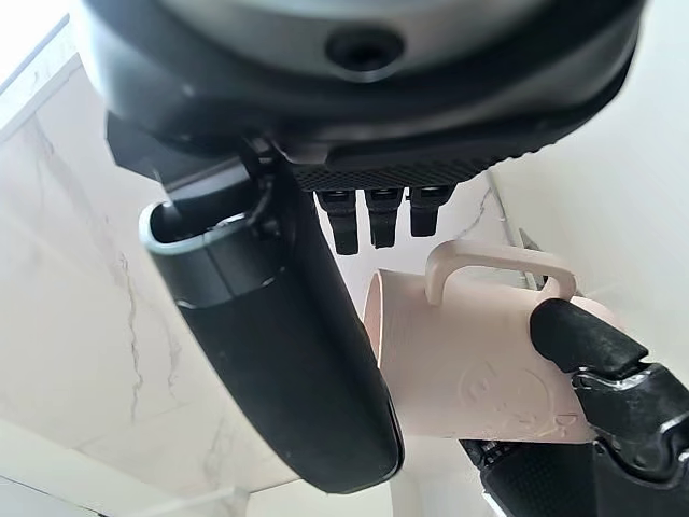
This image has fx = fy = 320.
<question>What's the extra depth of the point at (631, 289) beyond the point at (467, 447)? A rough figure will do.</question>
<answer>15 cm.</answer>
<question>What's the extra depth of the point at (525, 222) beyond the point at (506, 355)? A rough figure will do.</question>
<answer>44 cm.</answer>
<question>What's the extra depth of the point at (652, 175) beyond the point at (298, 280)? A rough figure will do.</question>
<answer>20 cm.</answer>
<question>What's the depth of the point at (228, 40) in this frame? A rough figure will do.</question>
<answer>4 cm.</answer>
